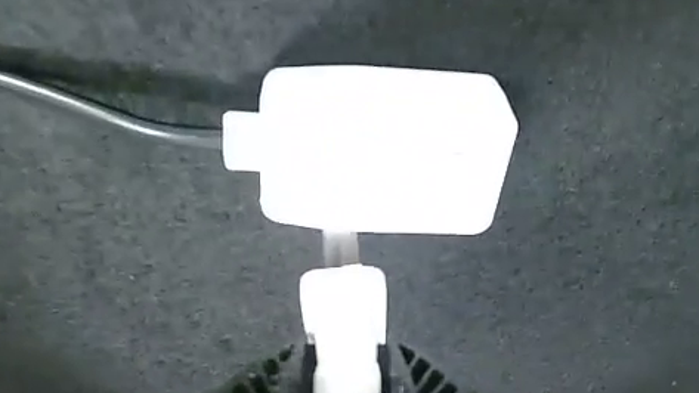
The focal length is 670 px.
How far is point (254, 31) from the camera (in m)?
0.13
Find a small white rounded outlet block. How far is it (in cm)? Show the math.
Position in the image: (359, 149)
Edges: (223, 146), (509, 152)
Apparent size = √((509 − 223)² + (152 − 146)²) = 286 px
Actual size ≈ 5.8 cm
Distance from the camera = focal length × actual size ÷ apparent size = 670 × 5.8 ÷ 286 = 13.6 cm
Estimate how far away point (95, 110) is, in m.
0.13
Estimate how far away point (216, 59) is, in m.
0.13
